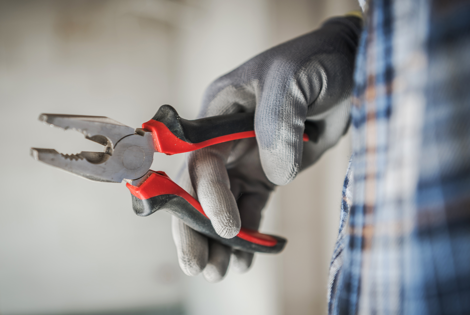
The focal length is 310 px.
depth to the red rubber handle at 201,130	20.3 centimeters.
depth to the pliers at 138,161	18.2 centimeters.
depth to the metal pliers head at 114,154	17.3 centimeters.
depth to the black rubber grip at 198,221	21.6 centimeters.
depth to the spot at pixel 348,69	24.6 centimeters.
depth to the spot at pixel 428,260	11.7 centimeters.
